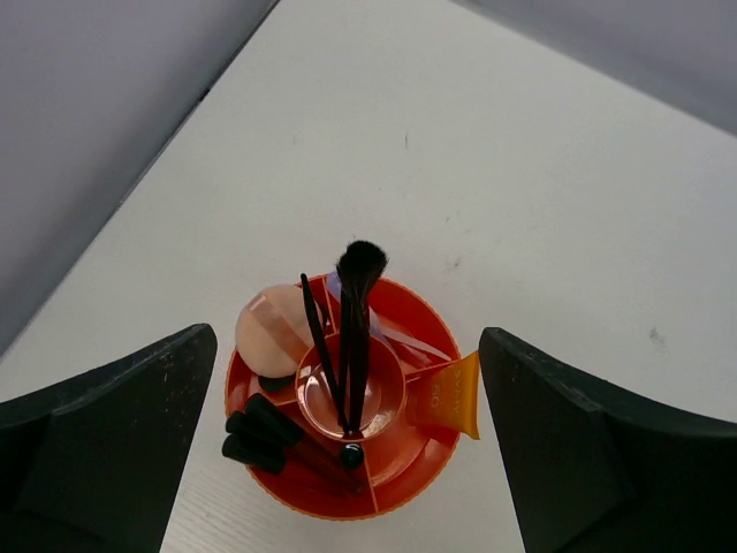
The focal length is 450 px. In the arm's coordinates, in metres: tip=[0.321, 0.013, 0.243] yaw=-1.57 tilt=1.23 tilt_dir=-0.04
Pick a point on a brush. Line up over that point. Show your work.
Brush: at (362, 265)
Going straight down, the gripper lands at: (330, 380)
Gap right in the picture ≈ 0.010 m
Gap up in the picture ≈ 0.042 m
Picture right, in the arm's axes = (cos(yaw), sin(yaw)) = (cos(-1.57), sin(-1.57)) = (0.001, -1.000)
Picture up, in the arm's axes = (-sin(yaw), cos(yaw)) = (1.000, 0.001)
Move = gap right × picture right + gap up × picture up = 0.010 × (0.001, -1.000) + 0.042 × (1.000, 0.001) = (0.042, -0.010) m
Target = tip + move = (0.321, 0.013) + (0.042, -0.010) = (0.363, 0.003) m
Distance to move = √(0.042² + (-0.010)²) = 0.043 m
Lined up to begin with (within 0.02 m)? 0.043 ≥ 0.02, so no
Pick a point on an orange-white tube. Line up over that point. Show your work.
Orange-white tube: at (443, 398)
Going straight down, the gripper lands at: (330, 380)
Gap right in the picture ≈ 0.065 m
Gap up in the picture ≈ -0.009 m
Picture right, in the arm's axes = (cos(yaw), sin(yaw)) = (cos(-1.57), sin(-1.57)) = (0.001, -1.000)
Picture up, in the arm's axes = (-sin(yaw), cos(yaw)) = (1.000, 0.001)
Move = gap right × picture right + gap up × picture up = 0.065 × (0.001, -1.000) + (-0.009) × (1.000, 0.001) = (-0.009, -0.065) m
Target = tip + move = (0.321, 0.013) + (-0.009, -0.065) = (0.312, -0.052) m
Distance to move = √((-0.009)² + (-0.065)²) = 0.066 m
Lined up to begin with (within 0.02 m)? 0.066 ≥ 0.02, so no
